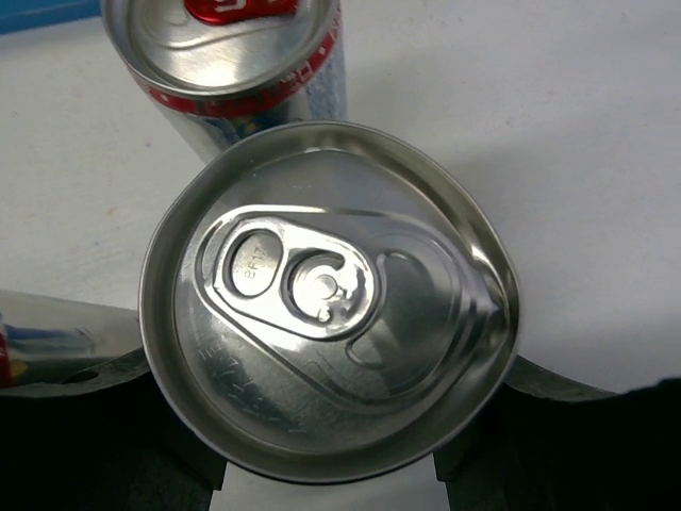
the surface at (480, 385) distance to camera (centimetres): 9.0
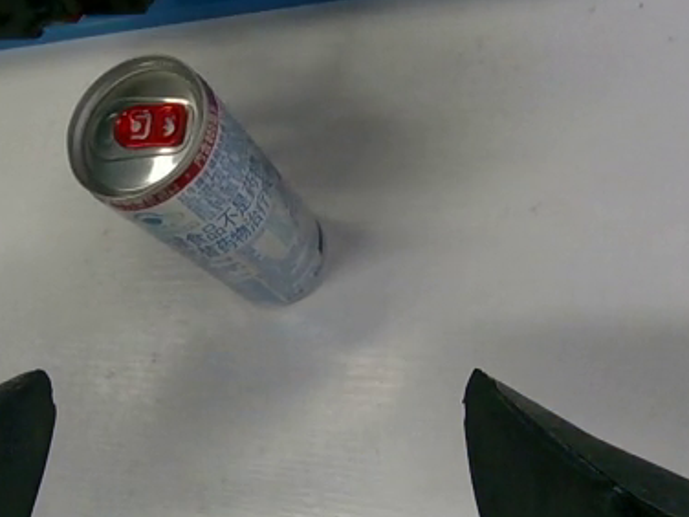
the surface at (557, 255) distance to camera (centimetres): 31.4
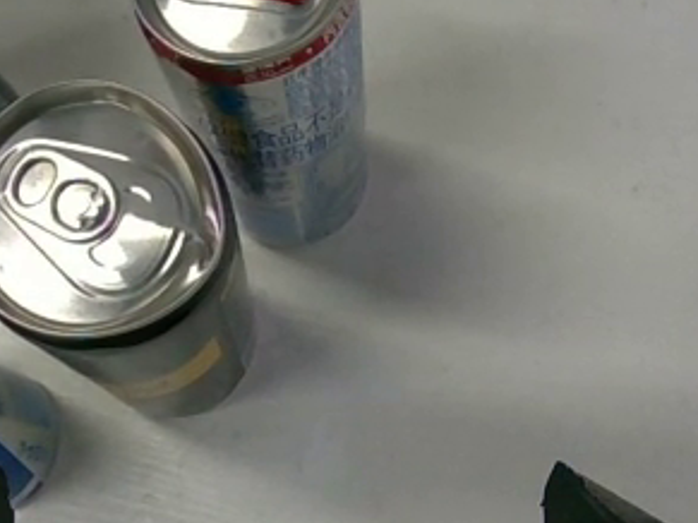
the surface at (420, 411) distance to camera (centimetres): 31.9
